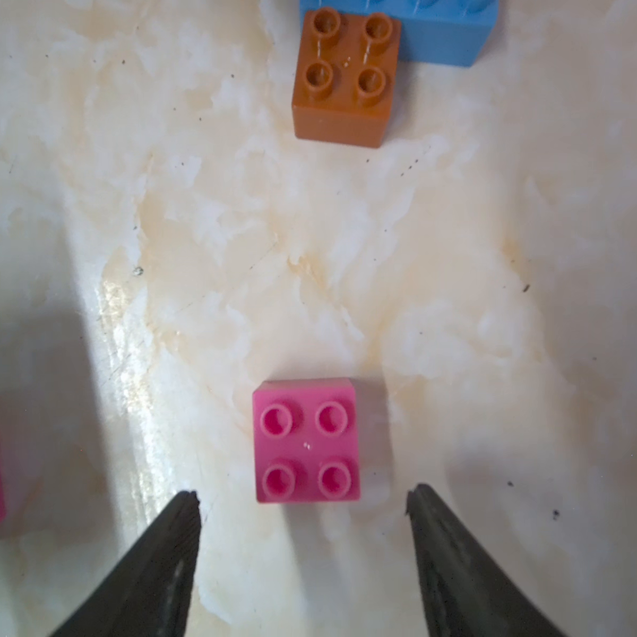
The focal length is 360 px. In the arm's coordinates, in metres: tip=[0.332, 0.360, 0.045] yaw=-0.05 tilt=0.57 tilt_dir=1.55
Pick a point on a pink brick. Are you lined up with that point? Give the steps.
Pink brick: at (306, 441)
Where the gripper would land: (308, 493)
Error right in the picture ≈ -0.001 m
Error up in the picture ≈ 0.014 m
Picture right, in the arm's axes = (cos(yaw), sin(yaw)) = (cos(-0.05), sin(-0.05)) = (0.999, -0.050)
Picture up, in the arm's axes = (-sin(yaw), cos(yaw)) = (0.050, 0.999)
Move = error right × picture right + error up × picture up = -0.001 × (0.999, -0.050) + 0.014 × (0.050, 0.999) = (0.000, 0.014) m
Goal = tip + move = (0.332, 0.360) + (0.000, 0.014) = (0.332, 0.374) m
Length of the move = √(0.000² + 0.014²) = 0.014 m
Lined up (within 0.02 m)? 0.014 < 0.02, so yes
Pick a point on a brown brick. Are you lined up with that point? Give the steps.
Brown brick: at (347, 78)
Where the gripper would land: (308, 493)
Error right in the picture ≈ 0.012 m
Error up in the picture ≈ 0.123 m
Picture right, in the arm's axes = (cos(yaw), sin(yaw)) = (cos(-0.05), sin(-0.05)) = (0.999, -0.050)
Picture up, in the arm's axes = (-sin(yaw), cos(yaw)) = (0.050, 0.999)
Move = error right × picture right + error up × picture up = 0.012 × (0.999, -0.050) + 0.123 × (0.050, 0.999) = (0.018, 0.122) m
Goal = tip + move = (0.332, 0.360) + (0.018, 0.122) = (0.350, 0.482) m
Length of the move = √(0.018² + 0.122²) = 0.123 m
Lined up (within 0.02 m)? 0.123 ≥ 0.02, so no
